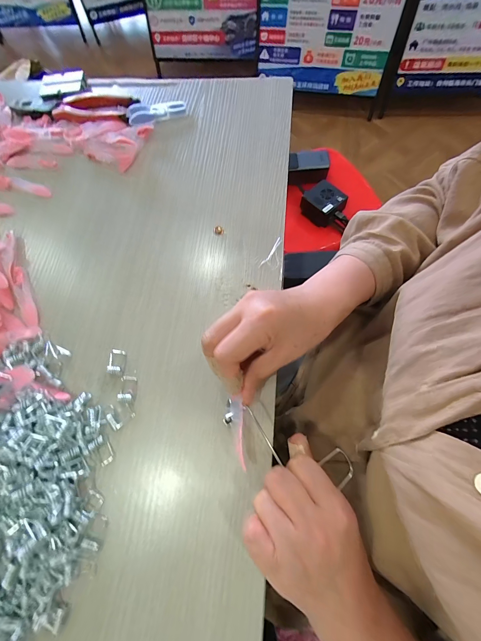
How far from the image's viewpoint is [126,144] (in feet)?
1.169

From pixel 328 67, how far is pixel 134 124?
4.766 ft

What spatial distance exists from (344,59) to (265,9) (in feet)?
1.368

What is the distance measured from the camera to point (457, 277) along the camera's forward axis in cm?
18.7

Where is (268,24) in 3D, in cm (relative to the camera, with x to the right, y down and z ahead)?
(12.7, -134.7, 126.8)

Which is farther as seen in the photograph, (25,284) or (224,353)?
(25,284)

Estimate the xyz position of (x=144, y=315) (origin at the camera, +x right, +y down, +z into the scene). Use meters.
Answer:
(-0.098, -0.005, 0.286)

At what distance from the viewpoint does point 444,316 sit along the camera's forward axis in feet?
0.608

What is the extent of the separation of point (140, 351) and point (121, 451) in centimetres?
9.1

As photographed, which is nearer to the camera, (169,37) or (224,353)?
(224,353)

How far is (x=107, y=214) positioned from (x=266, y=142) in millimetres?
222

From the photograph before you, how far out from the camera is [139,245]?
0.315 meters

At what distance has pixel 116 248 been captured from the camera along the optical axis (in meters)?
0.316

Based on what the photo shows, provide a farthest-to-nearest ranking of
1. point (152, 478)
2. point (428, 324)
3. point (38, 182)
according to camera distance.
point (38, 182) → point (152, 478) → point (428, 324)

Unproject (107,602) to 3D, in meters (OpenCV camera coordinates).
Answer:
(-0.101, 0.213, 0.210)

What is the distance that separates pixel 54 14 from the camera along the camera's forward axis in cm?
182.9

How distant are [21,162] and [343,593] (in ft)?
1.871

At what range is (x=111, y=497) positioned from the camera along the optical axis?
0.770 feet

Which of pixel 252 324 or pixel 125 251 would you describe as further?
pixel 125 251

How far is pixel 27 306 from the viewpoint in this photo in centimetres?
29.7

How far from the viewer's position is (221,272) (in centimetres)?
29.6

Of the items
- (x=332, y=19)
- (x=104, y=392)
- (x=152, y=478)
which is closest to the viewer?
(x=152, y=478)

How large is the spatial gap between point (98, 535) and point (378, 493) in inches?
8.99
